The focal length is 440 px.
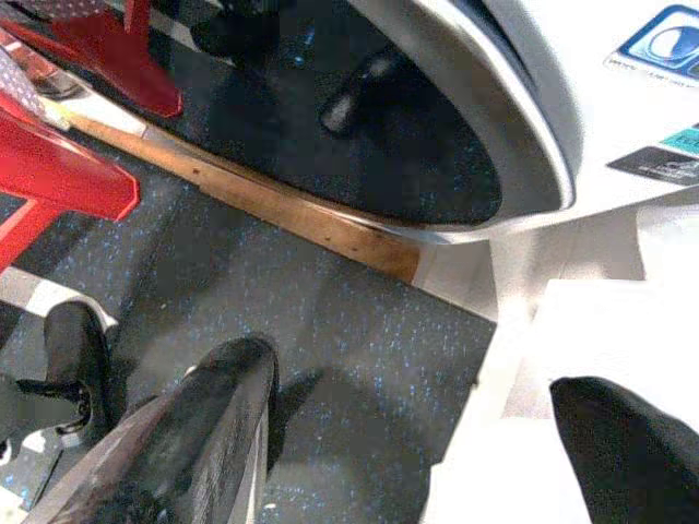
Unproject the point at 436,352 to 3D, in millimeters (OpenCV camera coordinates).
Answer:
(121, 131, 621)

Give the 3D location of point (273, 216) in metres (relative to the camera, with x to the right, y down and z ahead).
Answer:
(-0.112, -0.063, 0.643)

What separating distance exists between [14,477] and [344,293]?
1.553 feet

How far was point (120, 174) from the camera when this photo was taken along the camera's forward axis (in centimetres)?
57.4

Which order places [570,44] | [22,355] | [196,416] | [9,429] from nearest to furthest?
[196,416] → [570,44] → [9,429] → [22,355]

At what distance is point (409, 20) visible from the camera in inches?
5.69

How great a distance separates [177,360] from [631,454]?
0.595m

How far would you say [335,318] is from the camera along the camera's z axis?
613 millimetres

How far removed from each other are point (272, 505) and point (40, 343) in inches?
14.80

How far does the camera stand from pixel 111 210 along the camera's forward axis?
0.568 m

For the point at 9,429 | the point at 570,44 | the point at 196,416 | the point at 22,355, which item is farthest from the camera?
the point at 22,355

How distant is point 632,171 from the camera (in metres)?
0.216

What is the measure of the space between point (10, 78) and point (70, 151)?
83 millimetres

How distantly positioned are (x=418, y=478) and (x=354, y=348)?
0.661ft

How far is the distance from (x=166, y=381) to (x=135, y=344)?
64mm

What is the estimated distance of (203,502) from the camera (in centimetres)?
6.1

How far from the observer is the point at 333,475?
603 mm

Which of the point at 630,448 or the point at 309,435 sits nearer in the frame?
the point at 630,448

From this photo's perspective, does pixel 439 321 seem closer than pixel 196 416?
No

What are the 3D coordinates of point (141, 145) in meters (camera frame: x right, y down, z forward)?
(-0.299, -0.163, 0.626)

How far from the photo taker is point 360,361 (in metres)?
0.613

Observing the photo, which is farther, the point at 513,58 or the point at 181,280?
the point at 181,280

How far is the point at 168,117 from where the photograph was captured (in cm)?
56.5
